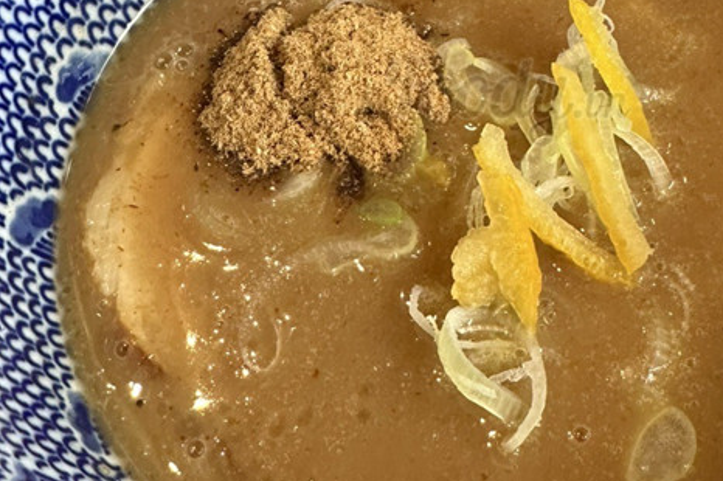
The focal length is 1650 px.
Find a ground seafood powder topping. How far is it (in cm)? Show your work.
Pixel: (323, 92)
Endpoints: (200, 115), (435, 69)
Size in the image = √((435 - 200)² + (115 - 69)²) = 239 px
Actual size ≈ 3.9 cm
Distance from the camera = focal length × actual size / size in the image = 1650 × 3.9 / 239 = 26.9 cm
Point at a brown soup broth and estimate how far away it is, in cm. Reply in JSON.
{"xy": [702, 323], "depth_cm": 25.4}
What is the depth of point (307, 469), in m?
0.245
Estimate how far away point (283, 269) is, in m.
0.262
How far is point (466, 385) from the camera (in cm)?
24.6
